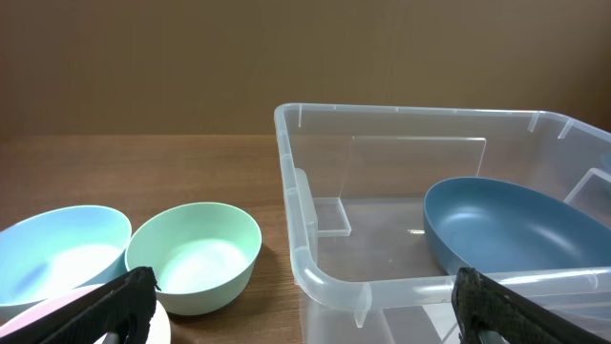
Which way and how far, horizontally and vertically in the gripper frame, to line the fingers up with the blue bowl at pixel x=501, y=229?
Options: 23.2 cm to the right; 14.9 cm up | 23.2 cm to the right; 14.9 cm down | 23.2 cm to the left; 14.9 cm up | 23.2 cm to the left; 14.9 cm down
23.2 cm to the right; 14.9 cm down

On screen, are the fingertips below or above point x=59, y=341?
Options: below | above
above

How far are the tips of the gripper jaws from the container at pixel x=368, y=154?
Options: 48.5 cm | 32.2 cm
32.2 cm

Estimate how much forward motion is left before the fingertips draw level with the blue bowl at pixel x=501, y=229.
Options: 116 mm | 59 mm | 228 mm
228 mm

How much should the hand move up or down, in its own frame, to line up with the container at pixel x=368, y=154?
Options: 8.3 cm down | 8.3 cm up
8.3 cm down

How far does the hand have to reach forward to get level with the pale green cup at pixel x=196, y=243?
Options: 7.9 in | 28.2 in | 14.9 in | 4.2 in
7.9 in

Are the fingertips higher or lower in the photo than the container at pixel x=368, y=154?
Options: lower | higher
lower

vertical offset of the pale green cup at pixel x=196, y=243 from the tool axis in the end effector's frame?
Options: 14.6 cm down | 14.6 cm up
14.6 cm down

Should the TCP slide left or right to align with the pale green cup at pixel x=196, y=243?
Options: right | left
left

